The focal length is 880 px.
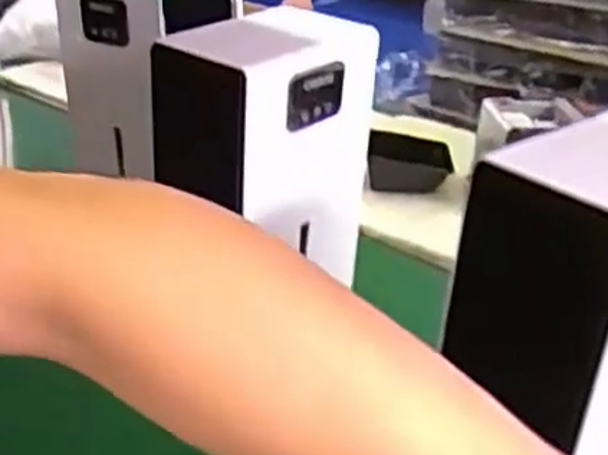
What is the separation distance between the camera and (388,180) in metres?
1.381

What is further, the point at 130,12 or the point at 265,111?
the point at 130,12

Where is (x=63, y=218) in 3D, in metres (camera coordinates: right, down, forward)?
(-0.076, -0.003, 0.272)

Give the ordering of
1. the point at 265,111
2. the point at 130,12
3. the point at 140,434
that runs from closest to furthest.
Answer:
the point at 140,434 → the point at 265,111 → the point at 130,12

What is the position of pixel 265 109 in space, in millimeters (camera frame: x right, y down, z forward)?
(-41, -116, 902)

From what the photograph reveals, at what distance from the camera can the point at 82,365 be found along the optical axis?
0.936 ft

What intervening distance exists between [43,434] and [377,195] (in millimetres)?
708

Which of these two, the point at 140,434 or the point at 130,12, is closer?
the point at 140,434

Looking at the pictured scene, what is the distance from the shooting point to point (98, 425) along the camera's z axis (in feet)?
2.658

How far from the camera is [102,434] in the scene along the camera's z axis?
812 millimetres

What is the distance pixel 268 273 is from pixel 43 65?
1.760m

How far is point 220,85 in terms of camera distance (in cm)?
88.6

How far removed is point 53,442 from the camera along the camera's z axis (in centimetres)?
80.3

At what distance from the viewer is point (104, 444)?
0.813m

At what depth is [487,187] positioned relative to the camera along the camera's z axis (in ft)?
2.237

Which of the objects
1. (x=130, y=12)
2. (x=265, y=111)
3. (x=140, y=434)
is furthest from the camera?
(x=130, y=12)

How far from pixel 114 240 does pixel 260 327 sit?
54 mm

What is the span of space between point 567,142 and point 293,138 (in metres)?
0.317

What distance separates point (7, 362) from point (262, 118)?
0.351 meters

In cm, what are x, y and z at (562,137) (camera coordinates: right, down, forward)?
(19.9, -6.8, 72.2)

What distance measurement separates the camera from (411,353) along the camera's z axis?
10.69 inches

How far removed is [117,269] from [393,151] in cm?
117.2
